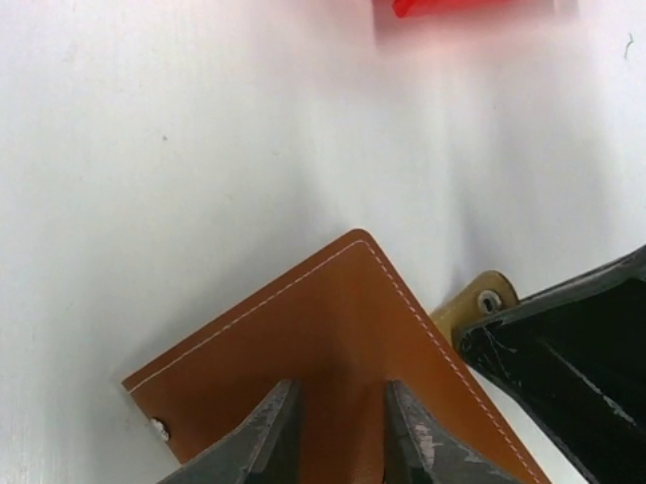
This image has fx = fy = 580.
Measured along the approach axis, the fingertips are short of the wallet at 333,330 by 19mm.
